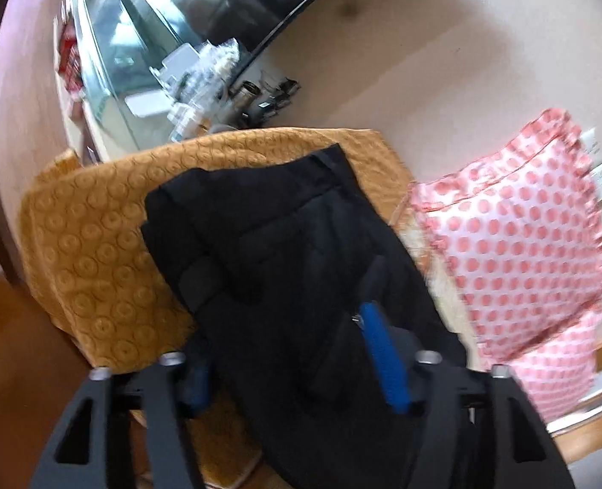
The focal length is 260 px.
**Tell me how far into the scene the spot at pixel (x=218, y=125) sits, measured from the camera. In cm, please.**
53.6 cm.

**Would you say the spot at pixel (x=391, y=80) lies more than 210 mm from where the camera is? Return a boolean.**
True

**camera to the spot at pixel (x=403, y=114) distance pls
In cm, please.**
50.8 cm.

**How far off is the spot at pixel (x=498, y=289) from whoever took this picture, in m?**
0.409 m.

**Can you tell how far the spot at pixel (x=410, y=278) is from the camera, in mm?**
221 mm.

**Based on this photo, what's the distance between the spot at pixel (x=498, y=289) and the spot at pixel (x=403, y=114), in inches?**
16.9 in.

